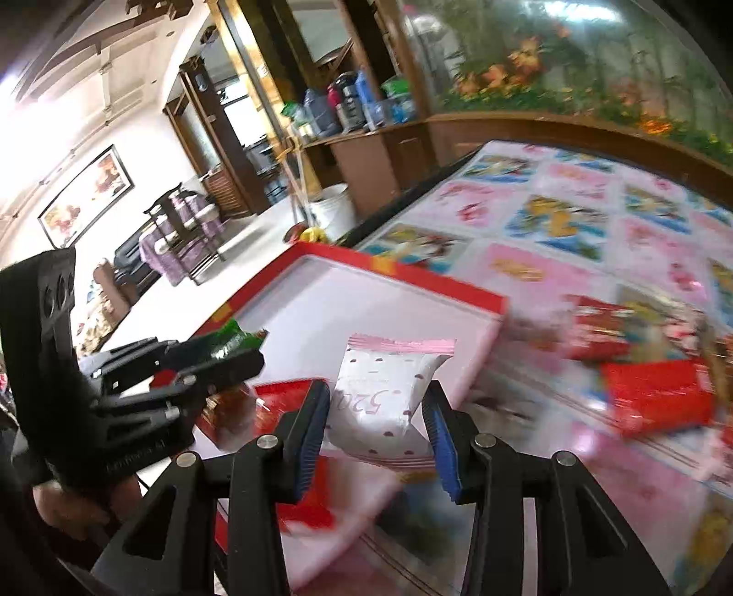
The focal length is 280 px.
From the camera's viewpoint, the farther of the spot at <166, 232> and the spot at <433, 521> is the spot at <166, 232>.
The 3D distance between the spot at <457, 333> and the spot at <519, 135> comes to 1232 millimeters.
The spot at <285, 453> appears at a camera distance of 73 millimeters.
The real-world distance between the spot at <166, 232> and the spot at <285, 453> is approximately 3078 millimeters.
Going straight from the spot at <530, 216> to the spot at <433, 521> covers 349 millimeters.
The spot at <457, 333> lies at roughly 219 millimeters from the camera.
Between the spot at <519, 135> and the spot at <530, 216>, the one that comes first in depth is the spot at <530, 216>.
